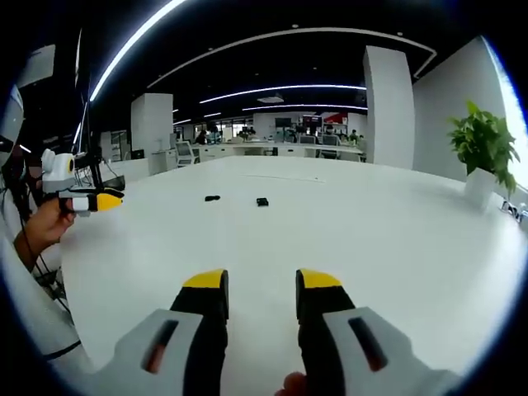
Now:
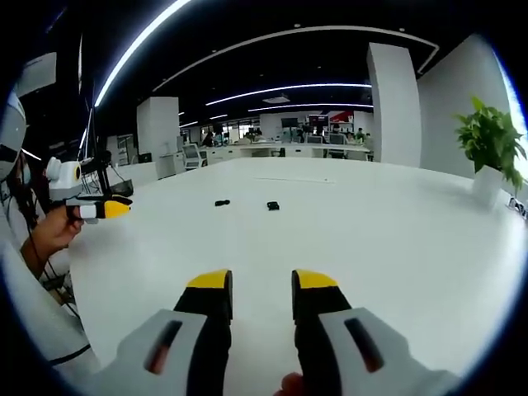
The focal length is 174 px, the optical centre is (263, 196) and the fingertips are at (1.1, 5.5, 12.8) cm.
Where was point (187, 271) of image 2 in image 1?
[180, 270]
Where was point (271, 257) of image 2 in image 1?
[262, 254]
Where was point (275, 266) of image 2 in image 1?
[266, 263]
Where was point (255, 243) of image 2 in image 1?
[246, 239]
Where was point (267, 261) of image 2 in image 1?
[259, 258]
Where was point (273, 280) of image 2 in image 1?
[267, 278]
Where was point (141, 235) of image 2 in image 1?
[132, 231]
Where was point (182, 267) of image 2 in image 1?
[174, 265]
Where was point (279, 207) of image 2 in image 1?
[268, 204]
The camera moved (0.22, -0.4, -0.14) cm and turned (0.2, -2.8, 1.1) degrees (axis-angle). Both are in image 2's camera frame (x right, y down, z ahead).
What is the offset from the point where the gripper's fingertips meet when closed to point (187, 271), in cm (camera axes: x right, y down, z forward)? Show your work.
Match in image 1: (180, 270)
Lens distortion: too large to triangulate
Depth by eye ≈ 17.3 cm
Right of the camera ≈ -8.8 cm
Down from the camera ≈ 8.7 cm
Offset = (right, down, depth) - fingertips = (-8.8, 8.7, 17.3) - (1.1, 5.5, 12.8) = (-9.9, 3.2, 4.5) cm
Would closing now pinch that exact spot? no
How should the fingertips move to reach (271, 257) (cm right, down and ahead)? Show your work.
Match in image 1: (262, 254)
Lens distortion: small
Corrected for the turn = (262, 254) rotated by (-0.2, 2.8, -1.1) degrees = (272, 255)
Disparity in y = 255 - 257 = -2 px, too small to triangulate
Depth by eye ≈ 19.6 cm
Right of the camera ≈ 0.9 cm
Down from the camera ≈ 7.3 cm
Offset = (right, down, depth) - fingertips = (0.9, 7.3, 19.6) - (1.1, 5.5, 12.8) = (-0.2, 1.8, 6.8) cm
Would closing now pinch that exact spot? no
